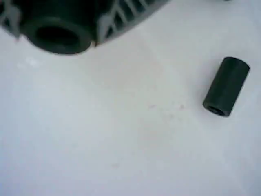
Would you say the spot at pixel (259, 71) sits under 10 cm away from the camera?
No.

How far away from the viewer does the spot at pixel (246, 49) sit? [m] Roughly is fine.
0.20 m.

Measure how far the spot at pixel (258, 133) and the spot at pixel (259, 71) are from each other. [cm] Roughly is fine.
6 cm.

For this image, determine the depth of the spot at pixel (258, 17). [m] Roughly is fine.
0.19 m.

